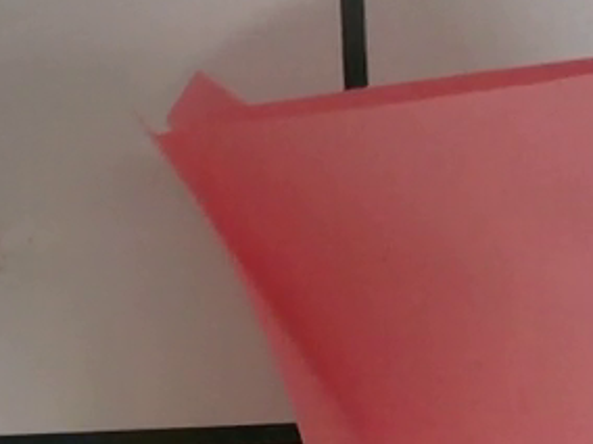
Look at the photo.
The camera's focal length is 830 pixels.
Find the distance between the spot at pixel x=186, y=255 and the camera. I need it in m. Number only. 0.134
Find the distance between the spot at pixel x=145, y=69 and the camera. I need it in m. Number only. 0.133
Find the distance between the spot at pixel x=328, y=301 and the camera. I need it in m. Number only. 0.129
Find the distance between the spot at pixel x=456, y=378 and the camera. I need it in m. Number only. 0.130
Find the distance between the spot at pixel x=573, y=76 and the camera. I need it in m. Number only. 0.134
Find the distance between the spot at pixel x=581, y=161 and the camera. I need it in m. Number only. 0.131
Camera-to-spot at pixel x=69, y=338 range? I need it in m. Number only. 0.133
